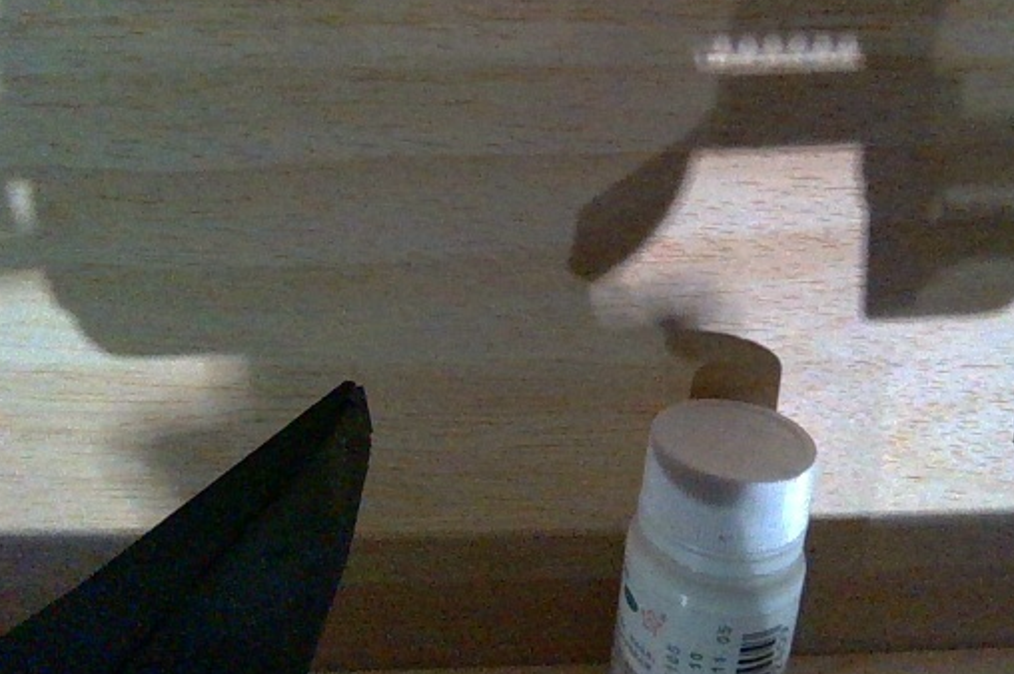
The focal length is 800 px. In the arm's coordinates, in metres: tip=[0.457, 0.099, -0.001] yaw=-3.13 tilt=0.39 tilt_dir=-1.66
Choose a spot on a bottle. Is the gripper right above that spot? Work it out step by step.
Bottle: at (719, 549)
Where the gripper would land: (661, 343)
Offset right in the image ≈ 0.008 m
Offset up in the image ≈ -0.025 m
Image right, in the arm's axes = (cos(yaw), sin(yaw)) = (cos(-3.13), sin(-3.13)) = (-1.000, -0.012)
Image up, in the arm's axes = (-sin(yaw), cos(yaw)) = (0.012, -1.000)
Move = offset right × image right + offset up × image up = 0.008 × (-1.000, -0.012) + (-0.025) × (0.012, -1.000) = (-0.008, 0.025) m
Goal = tip + move = (0.457, 0.099) + (-0.008, 0.025) = (0.449, 0.124) m
Length of the move = √((-0.008)² + 0.025²) = 0.026 m
Lined up (within 0.02 m)? 0.026 ≥ 0.02, so no
